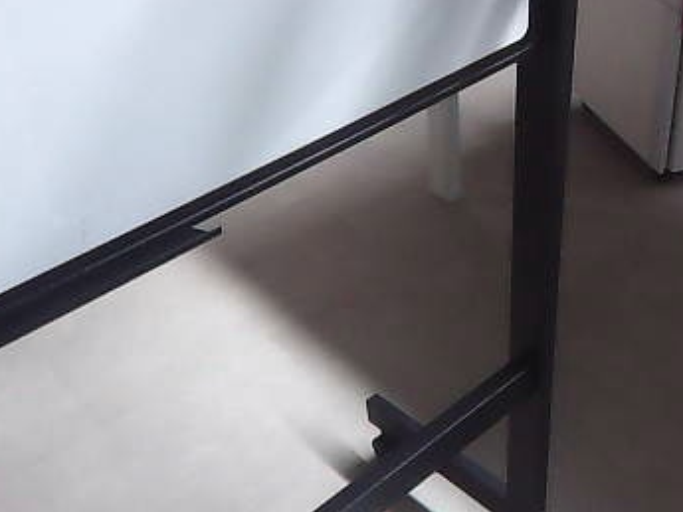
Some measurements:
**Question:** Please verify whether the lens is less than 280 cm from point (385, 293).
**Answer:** Yes

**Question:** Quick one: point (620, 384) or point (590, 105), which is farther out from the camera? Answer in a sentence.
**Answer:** Point (590, 105) is further away.

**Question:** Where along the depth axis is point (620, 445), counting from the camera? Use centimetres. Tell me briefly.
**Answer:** 125 cm, roughly.

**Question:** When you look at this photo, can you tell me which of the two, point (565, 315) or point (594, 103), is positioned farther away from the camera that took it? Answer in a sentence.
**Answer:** That would be point (594, 103).

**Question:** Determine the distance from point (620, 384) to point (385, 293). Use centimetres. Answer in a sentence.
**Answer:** That's roughly 44 cm.

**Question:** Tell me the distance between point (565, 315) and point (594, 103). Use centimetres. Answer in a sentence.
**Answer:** I get 69 cm.

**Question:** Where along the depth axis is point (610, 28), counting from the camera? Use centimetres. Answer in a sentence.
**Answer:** I'd say 186 cm.

